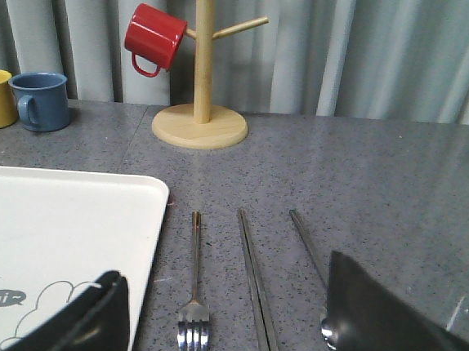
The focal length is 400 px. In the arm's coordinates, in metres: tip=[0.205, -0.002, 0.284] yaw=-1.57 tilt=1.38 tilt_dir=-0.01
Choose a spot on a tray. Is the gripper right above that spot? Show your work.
Tray: pixel (46, 230)
Where the gripper would land: below the image
Error right in the image ~ -0.177 m
Error up in the image ~ 0.237 m
Image right, in the arm's axes = (cos(yaw), sin(yaw)) = (cos(-1.57), sin(-1.57)) = (0.001, -1.000)
Image up, in the arm's axes = (-sin(yaw), cos(yaw)) = (1.000, 0.001)
Move = error right * image right + error up * image up = -0.177 * (0.001, -1.000) + 0.237 * (1.000, 0.001) = (0.237, 0.177) m
Target = tip + move = (0.205, -0.002) + (0.237, 0.177) = (0.442, 0.175) m
Length of the move = sqrt(0.237**2 + 0.177**2) = 0.296 m
Lined up (within 0.02 m)? 0.296 >= 0.02, so no
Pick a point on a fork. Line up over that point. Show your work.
Fork: pixel (194, 316)
Where the gripper would land: below the image
Error right in the image ~ -0.025 m
Error up in the image ~ 0.138 m
Image right, in the arm's axes = (cos(yaw), sin(yaw)) = (cos(-1.57), sin(-1.57)) = (0.001, -1.000)
Image up, in the arm's axes = (-sin(yaw), cos(yaw)) = (1.000, 0.001)
Move = error right * image right + error up * image up = -0.025 * (0.001, -1.000) + 0.138 * (1.000, 0.001) = (0.138, 0.025) m
Target = tip + move = (0.205, -0.002) + (0.138, 0.025) = (0.343, 0.023) m
Length of the move = sqrt(0.138**2 + 0.025**2) = 0.140 m
Lined up before moving (within 0.02 m)? 0.140 >= 0.02, so no
